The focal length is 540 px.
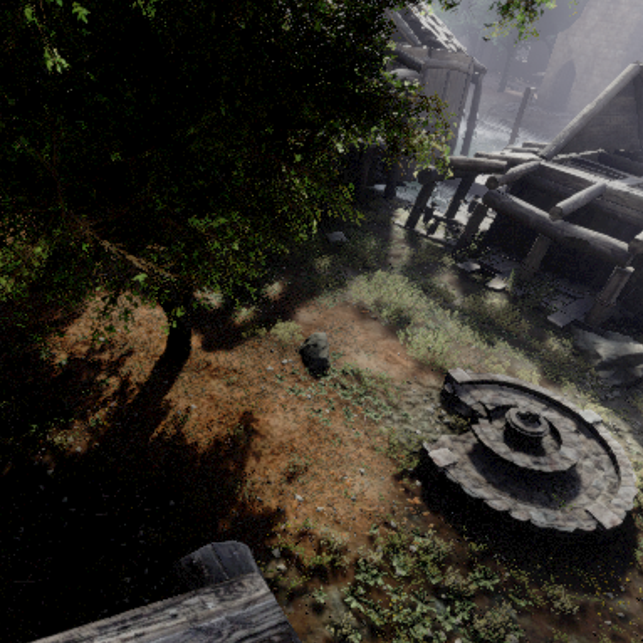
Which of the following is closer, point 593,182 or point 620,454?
point 620,454

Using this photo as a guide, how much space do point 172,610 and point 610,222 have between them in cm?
1777

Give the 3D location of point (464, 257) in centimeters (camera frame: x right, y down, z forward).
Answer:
(462, -212, 1794)

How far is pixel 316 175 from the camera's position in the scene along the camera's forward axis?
257 inches

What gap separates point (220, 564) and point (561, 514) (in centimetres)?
842

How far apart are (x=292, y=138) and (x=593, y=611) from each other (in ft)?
27.1

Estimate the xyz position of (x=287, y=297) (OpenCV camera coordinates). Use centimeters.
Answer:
(-95, -64, 1433)

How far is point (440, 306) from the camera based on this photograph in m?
15.8

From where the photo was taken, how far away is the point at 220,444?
968cm

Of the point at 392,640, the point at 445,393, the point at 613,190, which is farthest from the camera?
the point at 613,190

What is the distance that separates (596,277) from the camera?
1733 centimetres

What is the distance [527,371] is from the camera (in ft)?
44.5

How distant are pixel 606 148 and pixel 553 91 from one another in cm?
2977

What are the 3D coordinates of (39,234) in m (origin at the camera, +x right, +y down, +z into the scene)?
(-2.18, -0.68, 3.99)

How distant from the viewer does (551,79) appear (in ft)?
152

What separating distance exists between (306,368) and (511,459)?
447 centimetres

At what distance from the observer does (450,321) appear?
49.0 feet

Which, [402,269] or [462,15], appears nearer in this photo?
[402,269]

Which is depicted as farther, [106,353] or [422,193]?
[422,193]

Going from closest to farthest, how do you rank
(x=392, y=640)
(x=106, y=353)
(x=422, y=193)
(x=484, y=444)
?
1. (x=392, y=640)
2. (x=484, y=444)
3. (x=106, y=353)
4. (x=422, y=193)

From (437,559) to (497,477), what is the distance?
217 cm

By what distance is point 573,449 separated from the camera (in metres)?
10.4

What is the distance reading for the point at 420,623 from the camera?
7.76m
